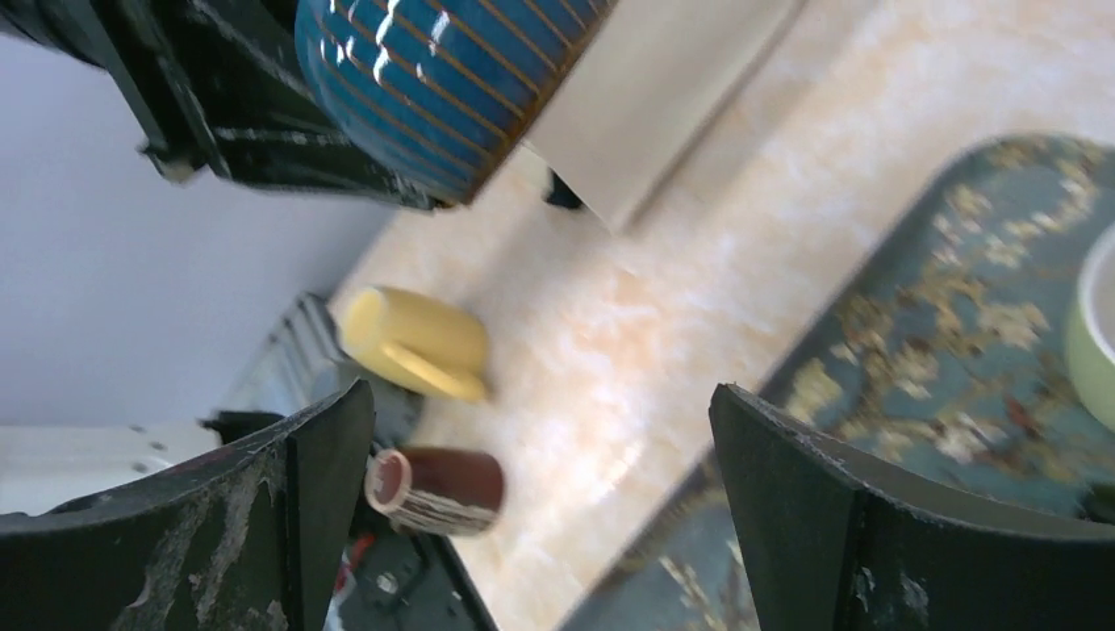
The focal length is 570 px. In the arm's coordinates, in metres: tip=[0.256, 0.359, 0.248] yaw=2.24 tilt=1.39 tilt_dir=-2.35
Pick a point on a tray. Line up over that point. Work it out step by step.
Tray: pixel (923, 371)
Where the gripper would land: (774, 512)
Gap right in the image ~ 0.090 m
Gap up in the image ~ 0.063 m
Image right, in the arm's axes = (cos(yaw), sin(yaw)) = (cos(2.24), sin(2.24)) = (-0.620, 0.784)
Image up, in the arm's axes = (-sin(yaw), cos(yaw)) = (-0.784, -0.620)
Move = gap right * image right + gap up * image up = 0.090 * (-0.620, 0.784) + 0.063 * (-0.784, -0.620) = (-0.105, 0.032) m
New position = tip + move = (0.256, 0.359) + (-0.105, 0.032) = (0.151, 0.391) m
Length of the move = sqrt((-0.105)**2 + 0.032**2) = 0.110 m
Lined up before moving (within 0.02 m)? 0.110 >= 0.02, so no
